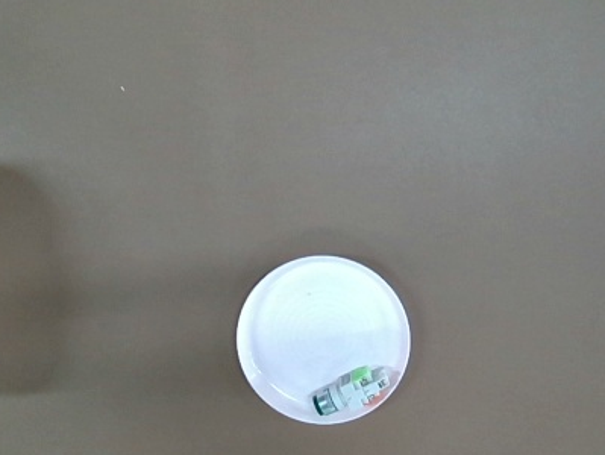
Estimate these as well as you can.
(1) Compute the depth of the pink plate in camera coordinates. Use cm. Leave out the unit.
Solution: 62.9
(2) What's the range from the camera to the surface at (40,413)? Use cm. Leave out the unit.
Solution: 67.3
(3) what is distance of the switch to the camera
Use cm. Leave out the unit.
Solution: Not in this picture
